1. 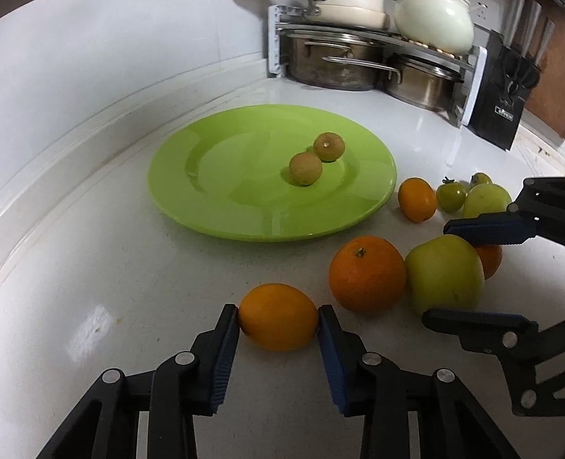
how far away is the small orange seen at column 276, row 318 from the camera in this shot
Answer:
10.1cm.
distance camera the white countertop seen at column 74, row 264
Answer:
15.2cm.
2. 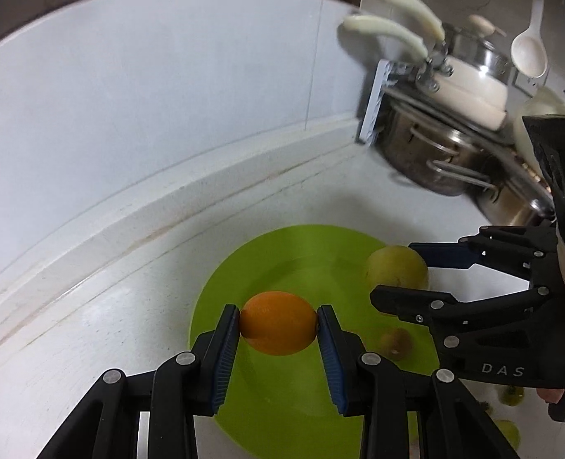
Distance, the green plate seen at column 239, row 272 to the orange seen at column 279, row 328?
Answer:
11.6cm.
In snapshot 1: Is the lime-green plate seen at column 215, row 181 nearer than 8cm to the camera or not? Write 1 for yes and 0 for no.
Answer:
0
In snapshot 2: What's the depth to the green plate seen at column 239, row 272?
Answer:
21.3cm.
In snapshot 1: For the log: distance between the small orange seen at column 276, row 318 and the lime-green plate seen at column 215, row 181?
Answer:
14.2cm.
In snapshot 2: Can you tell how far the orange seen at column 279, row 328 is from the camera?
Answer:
10.2cm.
